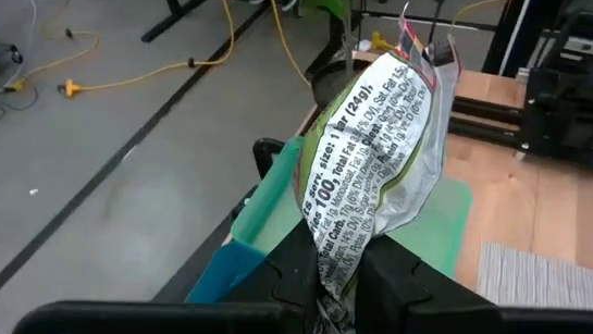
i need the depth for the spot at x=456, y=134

587 millimeters

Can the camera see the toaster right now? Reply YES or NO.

NO

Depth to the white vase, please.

No white vase in view, so I can't say.

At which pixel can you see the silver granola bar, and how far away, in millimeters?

x=375, y=145, 84 millimeters

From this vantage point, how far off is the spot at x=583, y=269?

430 millimeters

